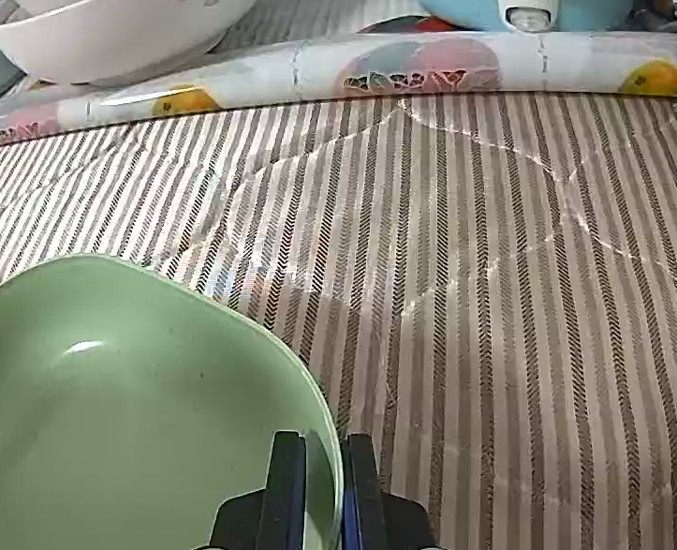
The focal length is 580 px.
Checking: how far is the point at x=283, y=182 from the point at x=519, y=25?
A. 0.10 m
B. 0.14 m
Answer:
B
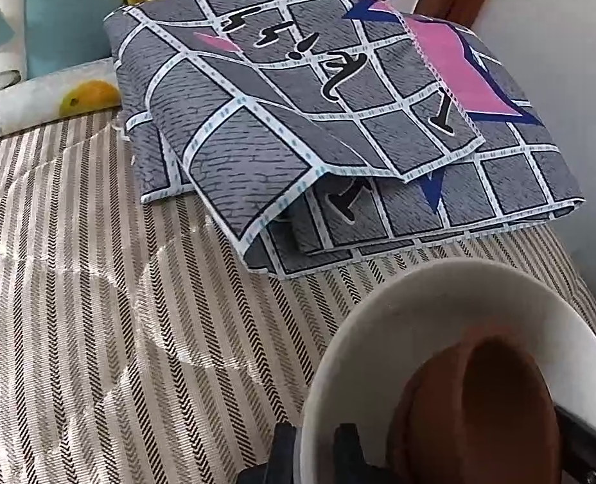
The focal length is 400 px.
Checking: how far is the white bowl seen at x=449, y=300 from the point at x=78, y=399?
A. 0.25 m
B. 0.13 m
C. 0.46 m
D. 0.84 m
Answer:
B
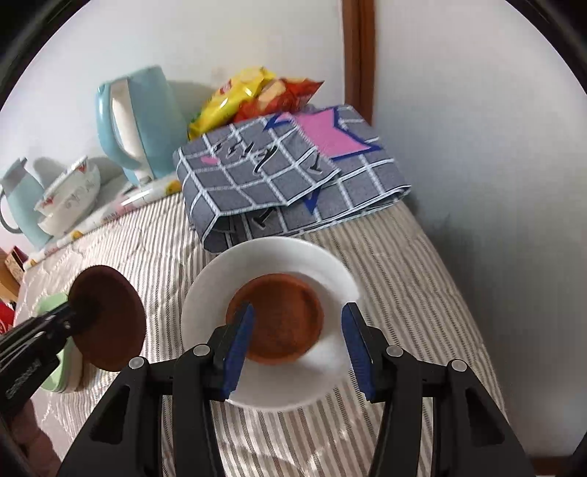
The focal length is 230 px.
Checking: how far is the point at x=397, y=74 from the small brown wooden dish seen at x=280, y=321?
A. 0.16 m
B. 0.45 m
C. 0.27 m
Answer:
B
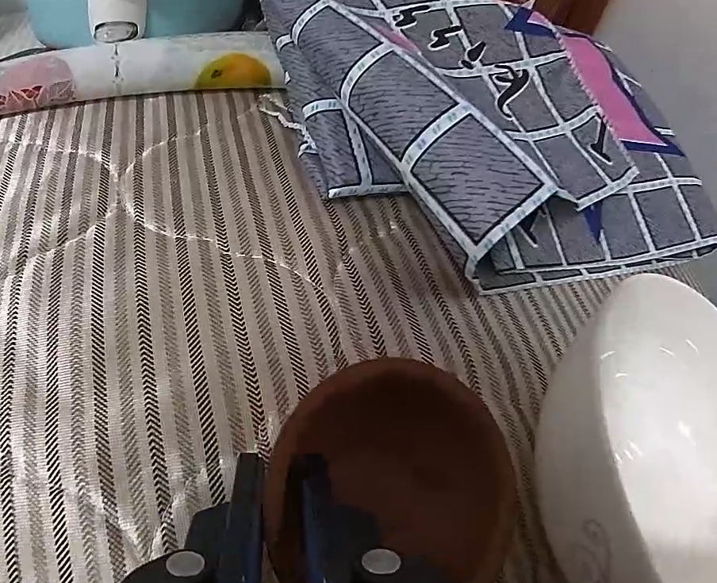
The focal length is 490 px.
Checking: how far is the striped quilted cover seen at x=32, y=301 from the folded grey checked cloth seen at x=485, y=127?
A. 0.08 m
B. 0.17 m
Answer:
B
